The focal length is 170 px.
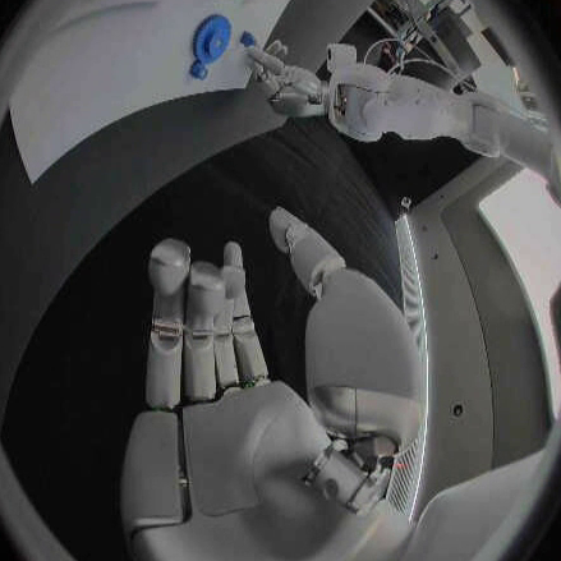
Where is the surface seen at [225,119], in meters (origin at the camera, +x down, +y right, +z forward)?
(-0.301, -0.122, 0.319)

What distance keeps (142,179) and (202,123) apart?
14.6cm

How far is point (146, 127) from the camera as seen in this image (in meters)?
0.16

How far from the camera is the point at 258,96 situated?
0.35 metres

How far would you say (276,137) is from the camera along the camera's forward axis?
123.6 centimetres

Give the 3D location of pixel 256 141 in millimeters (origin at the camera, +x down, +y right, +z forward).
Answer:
(-795, -162, 1064)

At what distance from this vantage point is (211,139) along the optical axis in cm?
33.4

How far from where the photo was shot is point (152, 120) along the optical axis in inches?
6.26

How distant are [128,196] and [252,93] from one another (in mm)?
335

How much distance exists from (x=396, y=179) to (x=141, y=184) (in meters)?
3.58

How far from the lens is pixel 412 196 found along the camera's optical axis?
8.566ft

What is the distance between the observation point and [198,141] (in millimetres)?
295

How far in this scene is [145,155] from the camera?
0.19 meters

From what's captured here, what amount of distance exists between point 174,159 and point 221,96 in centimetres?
13.6

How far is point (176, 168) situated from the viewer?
0.29m

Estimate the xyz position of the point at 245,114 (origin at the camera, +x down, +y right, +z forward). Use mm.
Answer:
(-359, -87, 375)
